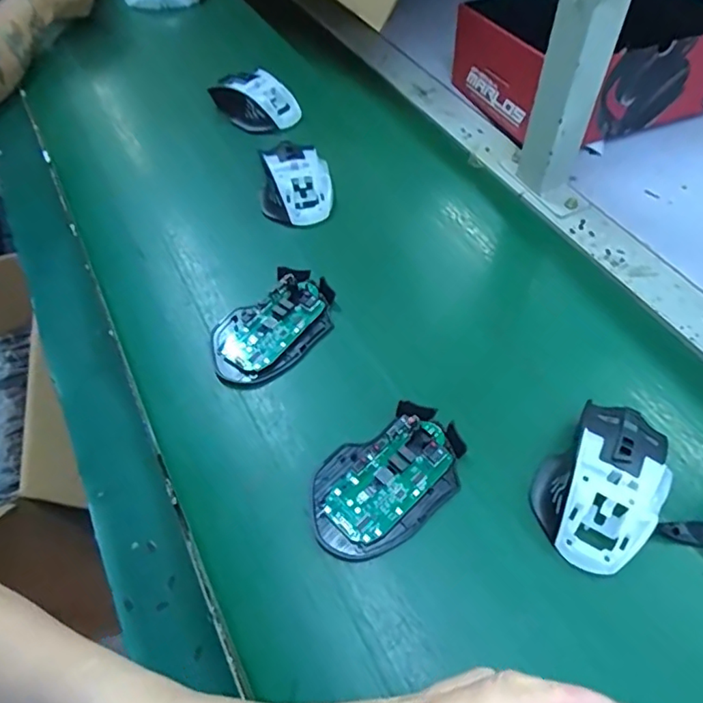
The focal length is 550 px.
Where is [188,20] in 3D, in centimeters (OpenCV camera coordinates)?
(-22.7, -46.1, 76.2)

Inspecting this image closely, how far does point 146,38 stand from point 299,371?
600 mm

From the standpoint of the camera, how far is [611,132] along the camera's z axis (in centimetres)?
56.8

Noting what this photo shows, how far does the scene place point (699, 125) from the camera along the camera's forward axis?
606 millimetres

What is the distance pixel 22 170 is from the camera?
0.606 m

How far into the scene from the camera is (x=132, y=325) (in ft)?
1.561

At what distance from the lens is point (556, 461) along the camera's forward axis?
0.371m

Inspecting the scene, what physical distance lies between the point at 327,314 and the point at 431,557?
206mm

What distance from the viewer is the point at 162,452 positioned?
404mm

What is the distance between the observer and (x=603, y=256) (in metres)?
0.492

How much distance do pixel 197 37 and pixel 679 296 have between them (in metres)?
0.682

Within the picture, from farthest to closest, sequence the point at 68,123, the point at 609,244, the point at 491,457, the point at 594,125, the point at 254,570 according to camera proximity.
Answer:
the point at 68,123 → the point at 594,125 → the point at 609,244 → the point at 491,457 → the point at 254,570

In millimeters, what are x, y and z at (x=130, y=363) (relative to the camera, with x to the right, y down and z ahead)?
(-184, 10, 454)

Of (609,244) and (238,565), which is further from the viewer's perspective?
(609,244)

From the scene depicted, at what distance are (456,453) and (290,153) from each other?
337mm

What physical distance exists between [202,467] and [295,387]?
91 mm

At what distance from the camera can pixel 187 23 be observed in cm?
76.3

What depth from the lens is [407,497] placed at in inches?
14.16

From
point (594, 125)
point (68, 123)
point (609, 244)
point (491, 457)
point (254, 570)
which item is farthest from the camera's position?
point (68, 123)

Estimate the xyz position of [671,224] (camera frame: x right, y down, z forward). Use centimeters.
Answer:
(30.1, -12.0, 51.4)

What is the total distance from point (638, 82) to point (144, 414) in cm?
55.2

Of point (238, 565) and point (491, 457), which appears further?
point (491, 457)

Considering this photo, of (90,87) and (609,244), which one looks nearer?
(609,244)
